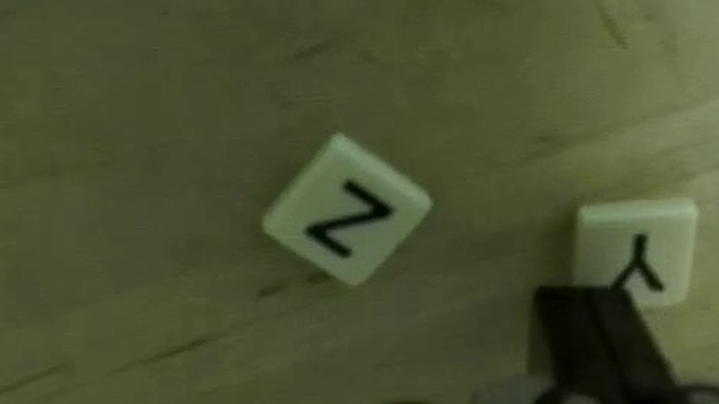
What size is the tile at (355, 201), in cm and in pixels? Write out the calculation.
Actual size ≈ 1.9 cm
Edge pixels: (312, 262), (384, 161)
Apparent size = √((384 − 312)² + (262 − 161)²) = 124 px
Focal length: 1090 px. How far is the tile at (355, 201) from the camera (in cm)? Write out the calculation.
Distance from the camera = focal length × actual size ÷ apparent size = 1090 × 1.9 ÷ 124 = 16.7 cm
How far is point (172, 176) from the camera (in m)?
0.159
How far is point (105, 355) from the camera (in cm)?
17.5
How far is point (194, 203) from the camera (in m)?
0.162
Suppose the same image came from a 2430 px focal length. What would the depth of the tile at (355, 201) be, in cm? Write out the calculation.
Distance from the camera = focal length × actual size ÷ apparent size = 2430 × 1.9 ÷ 124 = 37.2 cm
